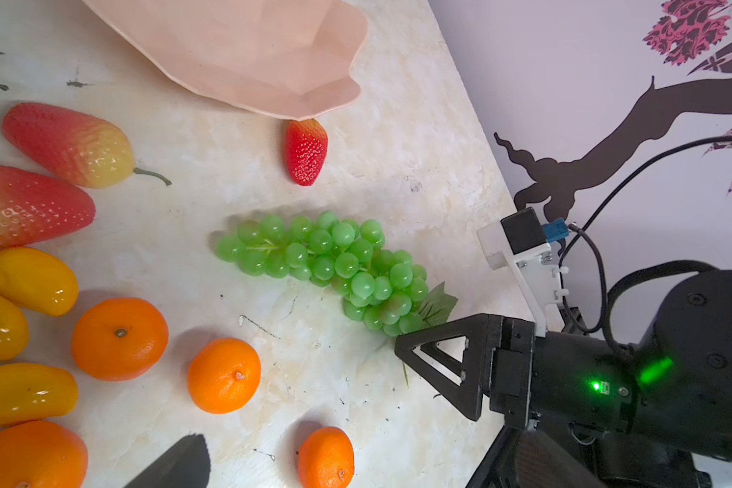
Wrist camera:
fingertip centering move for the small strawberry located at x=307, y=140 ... left by 4.4 centimetres, up by 5.2 centimetres
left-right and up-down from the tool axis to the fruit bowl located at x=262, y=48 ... left by 9.3 centimetres, up by 12.3 centimetres
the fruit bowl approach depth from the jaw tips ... 31.4 centimetres
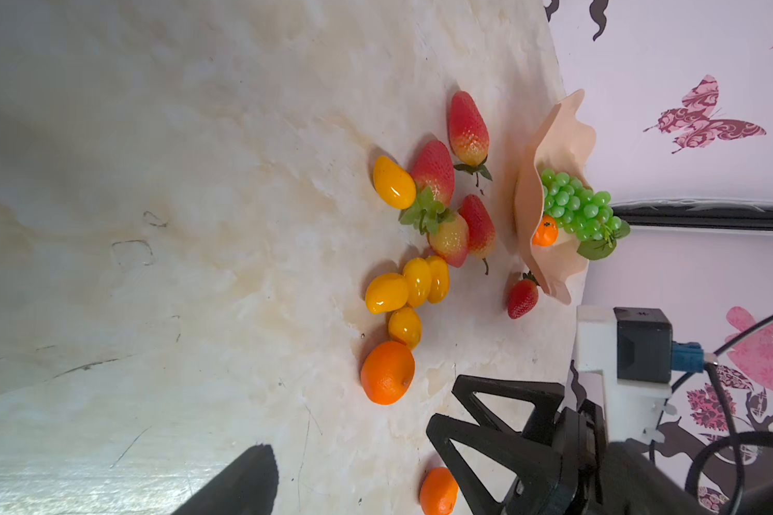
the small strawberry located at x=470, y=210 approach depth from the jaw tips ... 25.7 centimetres
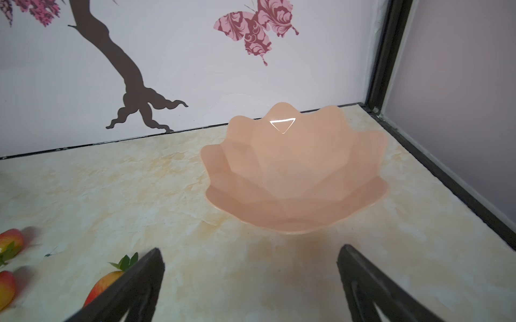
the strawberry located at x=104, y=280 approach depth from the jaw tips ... 5.8 centimetres
